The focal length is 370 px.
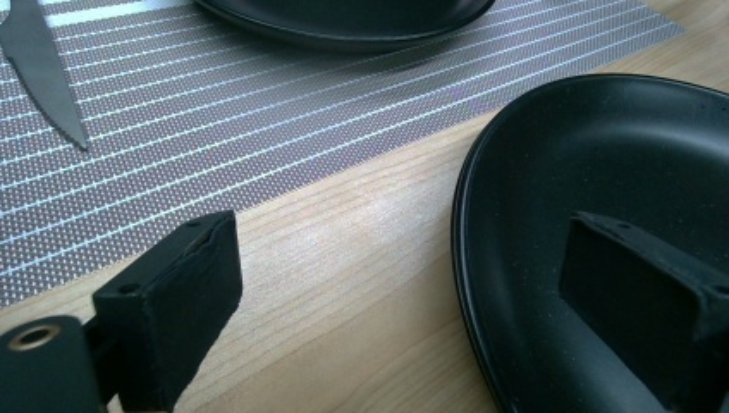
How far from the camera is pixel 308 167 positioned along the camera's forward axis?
0.550 ft

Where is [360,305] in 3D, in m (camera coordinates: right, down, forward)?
(-0.002, 0.036, 0.137)

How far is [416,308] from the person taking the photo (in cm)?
13.9

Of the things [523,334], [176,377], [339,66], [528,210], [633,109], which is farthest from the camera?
[339,66]

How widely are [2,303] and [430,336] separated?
14.4 centimetres

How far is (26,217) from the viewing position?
0.14 metres

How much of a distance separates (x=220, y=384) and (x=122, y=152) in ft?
0.35

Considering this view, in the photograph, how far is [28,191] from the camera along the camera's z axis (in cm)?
14.4

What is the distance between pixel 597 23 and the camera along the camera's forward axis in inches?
10.79

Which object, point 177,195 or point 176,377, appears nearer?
point 176,377

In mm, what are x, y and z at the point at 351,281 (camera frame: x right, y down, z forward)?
(-5, 28, 142)

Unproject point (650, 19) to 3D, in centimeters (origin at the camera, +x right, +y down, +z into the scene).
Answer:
(22.2, -14.6, 28.8)

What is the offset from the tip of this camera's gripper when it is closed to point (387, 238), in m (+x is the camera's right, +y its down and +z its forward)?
(0.000, 0.005, 0.040)

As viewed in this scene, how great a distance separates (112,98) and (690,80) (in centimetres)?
34.7

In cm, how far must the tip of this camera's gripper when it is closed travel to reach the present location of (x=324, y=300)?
4.3

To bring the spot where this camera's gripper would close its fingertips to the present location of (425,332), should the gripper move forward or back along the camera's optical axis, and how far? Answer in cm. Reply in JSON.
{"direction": "forward", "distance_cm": 2.1}

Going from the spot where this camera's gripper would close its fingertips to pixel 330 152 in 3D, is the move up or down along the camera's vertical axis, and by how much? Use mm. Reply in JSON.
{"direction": "up", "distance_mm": 33}

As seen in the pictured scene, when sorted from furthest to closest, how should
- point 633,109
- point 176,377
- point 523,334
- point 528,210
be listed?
point 633,109, point 528,210, point 523,334, point 176,377

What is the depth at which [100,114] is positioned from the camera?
169mm

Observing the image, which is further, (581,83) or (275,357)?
(581,83)

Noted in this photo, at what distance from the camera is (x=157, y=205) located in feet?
0.48

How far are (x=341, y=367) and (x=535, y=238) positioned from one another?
8.6 cm

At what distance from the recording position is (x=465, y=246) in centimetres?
11.4

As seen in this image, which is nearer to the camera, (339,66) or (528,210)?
(528,210)

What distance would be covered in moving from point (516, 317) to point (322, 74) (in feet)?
0.51

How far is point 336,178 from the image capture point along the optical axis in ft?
0.55

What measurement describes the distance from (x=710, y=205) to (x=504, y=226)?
4.24 inches
